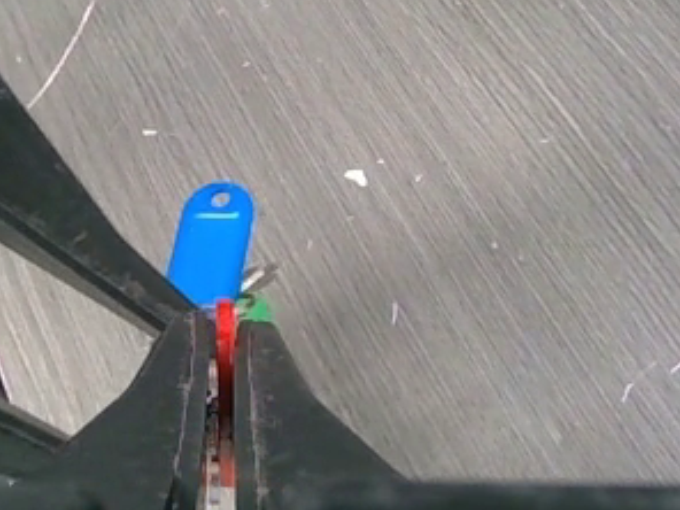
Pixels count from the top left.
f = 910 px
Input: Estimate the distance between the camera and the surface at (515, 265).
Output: About 38.7cm
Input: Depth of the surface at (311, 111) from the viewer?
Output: About 42.5cm
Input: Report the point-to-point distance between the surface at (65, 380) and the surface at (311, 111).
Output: About 16.9cm
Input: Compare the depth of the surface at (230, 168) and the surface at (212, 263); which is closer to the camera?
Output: The surface at (212, 263)
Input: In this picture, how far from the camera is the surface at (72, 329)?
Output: About 41.3cm
